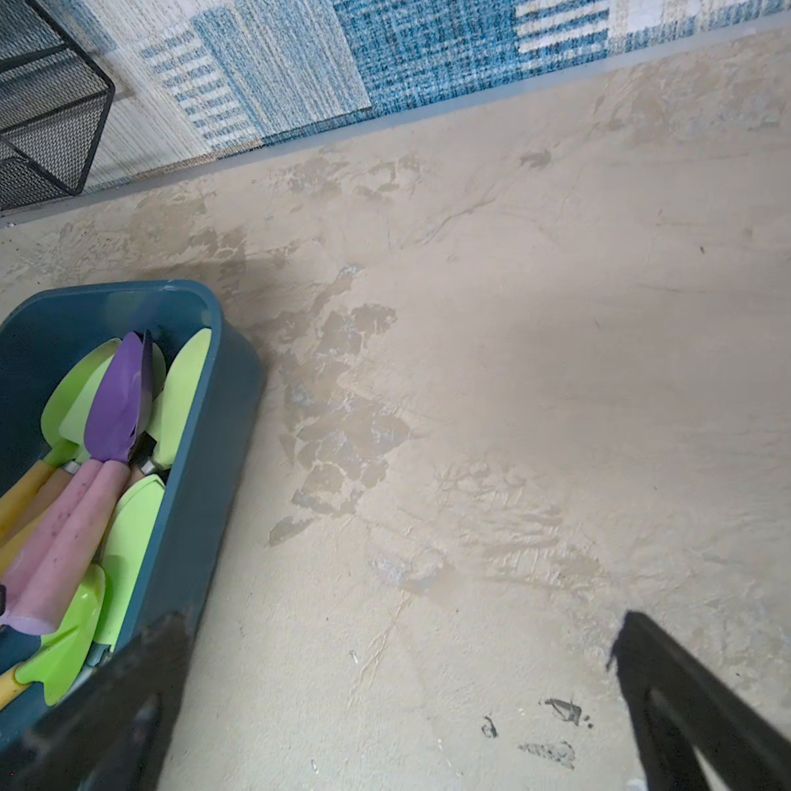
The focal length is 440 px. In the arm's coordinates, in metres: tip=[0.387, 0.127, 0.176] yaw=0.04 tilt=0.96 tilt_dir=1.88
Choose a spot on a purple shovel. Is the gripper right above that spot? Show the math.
Purple shovel: at (43, 575)
Where the gripper would land: (513, 633)
Gap right in the image ≈ -0.260 m
Gap up in the image ≈ 0.025 m
Image right, in the arm's axes = (cos(yaw), sin(yaw)) = (cos(0.04), sin(0.04)) = (0.999, 0.040)
Image up, in the arm's axes = (-sin(yaw), cos(yaw)) = (-0.040, 0.999)
Move = gap right · image right + gap up · image up = -0.260 · (0.999, 0.040) + 0.025 · (-0.040, 0.999) = (-0.261, 0.015) m
Target = tip + move = (0.387, 0.127) + (-0.261, 0.015) = (0.126, 0.142) m
Length of the move = √((-0.261)² + 0.015²) = 0.261 m
Lined up (within 0.02 m)? 0.261 ≥ 0.02, so no
